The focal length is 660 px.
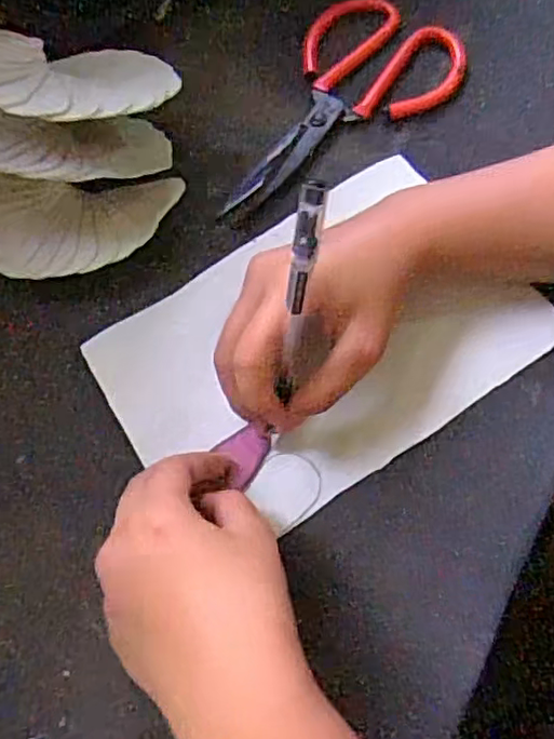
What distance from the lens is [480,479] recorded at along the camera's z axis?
1.097ft

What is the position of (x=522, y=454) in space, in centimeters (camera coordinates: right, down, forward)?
(12.8, 4.4, 33.3)

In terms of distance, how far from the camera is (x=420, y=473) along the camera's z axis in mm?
338

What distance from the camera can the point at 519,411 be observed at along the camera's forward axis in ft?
1.108

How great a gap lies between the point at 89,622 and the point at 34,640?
25 millimetres

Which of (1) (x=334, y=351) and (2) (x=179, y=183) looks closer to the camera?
(1) (x=334, y=351)

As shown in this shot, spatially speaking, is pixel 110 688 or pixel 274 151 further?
pixel 274 151

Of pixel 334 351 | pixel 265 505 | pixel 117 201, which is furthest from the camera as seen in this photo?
pixel 117 201

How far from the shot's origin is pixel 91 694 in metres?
0.319

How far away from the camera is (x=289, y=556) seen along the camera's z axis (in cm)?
33.1

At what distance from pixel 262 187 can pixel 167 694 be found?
11.15 inches

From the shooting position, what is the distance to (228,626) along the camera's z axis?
0.246m

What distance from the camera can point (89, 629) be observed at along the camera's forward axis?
33.3cm

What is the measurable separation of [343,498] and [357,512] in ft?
0.033

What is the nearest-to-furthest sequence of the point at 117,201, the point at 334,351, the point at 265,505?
the point at 334,351, the point at 265,505, the point at 117,201

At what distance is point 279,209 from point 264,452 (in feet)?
0.515

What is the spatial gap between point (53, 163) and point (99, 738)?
271mm

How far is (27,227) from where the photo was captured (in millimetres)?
387

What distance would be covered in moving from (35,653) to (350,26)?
429 millimetres

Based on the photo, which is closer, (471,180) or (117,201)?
(471,180)

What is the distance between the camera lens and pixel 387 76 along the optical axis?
434 mm

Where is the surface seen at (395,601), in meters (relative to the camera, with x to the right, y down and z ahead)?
(0.059, 0.114, 0.323)

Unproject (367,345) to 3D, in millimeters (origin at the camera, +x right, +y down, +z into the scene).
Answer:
(43, -11, 303)
